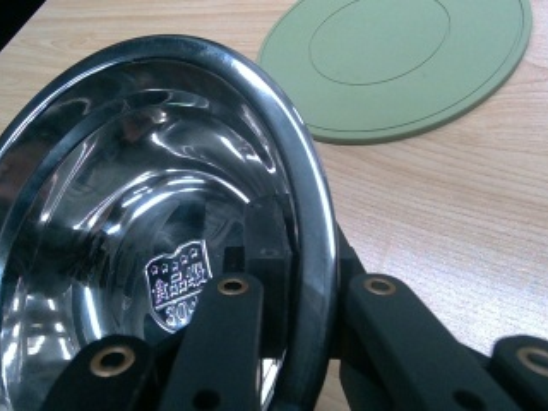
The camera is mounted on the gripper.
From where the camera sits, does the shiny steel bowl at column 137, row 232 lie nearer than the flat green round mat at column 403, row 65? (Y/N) Y
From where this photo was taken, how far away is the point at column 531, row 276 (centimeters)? 15.0 cm, roughly.
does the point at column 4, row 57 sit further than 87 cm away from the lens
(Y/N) N
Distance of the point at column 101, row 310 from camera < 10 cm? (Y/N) N
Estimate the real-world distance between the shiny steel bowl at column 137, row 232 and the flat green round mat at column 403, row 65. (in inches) They're about 6.8 in apart.
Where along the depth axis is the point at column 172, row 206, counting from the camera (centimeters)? It's 17.5 cm away.
